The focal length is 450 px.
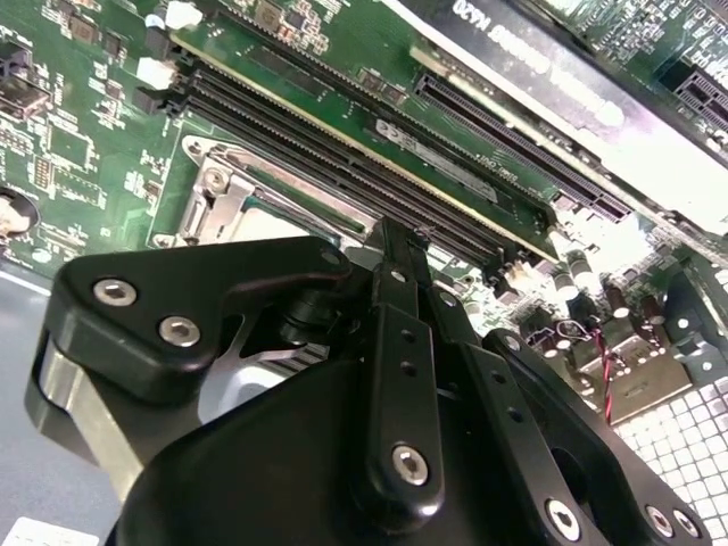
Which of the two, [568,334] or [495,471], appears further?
[568,334]

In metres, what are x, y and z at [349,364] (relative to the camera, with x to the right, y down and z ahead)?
(-0.002, 0.018, 0.087)

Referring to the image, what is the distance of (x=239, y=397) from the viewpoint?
249 millimetres

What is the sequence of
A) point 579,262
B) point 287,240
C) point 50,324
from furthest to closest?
1. point 579,262
2. point 287,240
3. point 50,324

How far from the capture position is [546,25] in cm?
7.3

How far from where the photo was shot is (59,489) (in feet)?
0.600

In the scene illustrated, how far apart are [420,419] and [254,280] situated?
42mm

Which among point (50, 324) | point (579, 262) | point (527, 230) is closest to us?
point (50, 324)

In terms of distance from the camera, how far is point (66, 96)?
165mm

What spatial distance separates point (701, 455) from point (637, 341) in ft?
0.155

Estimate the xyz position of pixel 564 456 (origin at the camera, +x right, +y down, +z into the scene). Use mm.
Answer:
(43, 39, 94)

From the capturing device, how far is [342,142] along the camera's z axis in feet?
0.537

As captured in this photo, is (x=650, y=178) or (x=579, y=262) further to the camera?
(x=579, y=262)

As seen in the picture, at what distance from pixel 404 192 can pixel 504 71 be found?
0.302ft

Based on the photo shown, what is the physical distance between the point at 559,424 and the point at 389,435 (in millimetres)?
52

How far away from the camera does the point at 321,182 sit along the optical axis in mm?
176

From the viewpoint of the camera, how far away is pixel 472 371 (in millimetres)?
92

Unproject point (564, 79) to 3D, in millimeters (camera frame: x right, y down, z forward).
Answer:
(35, -33, 77)

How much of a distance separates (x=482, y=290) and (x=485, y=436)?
0.427ft

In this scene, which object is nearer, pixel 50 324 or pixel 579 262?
pixel 50 324

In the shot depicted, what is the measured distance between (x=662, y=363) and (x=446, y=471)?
0.534ft

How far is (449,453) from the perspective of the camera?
7.8cm

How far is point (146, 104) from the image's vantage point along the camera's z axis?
143 mm
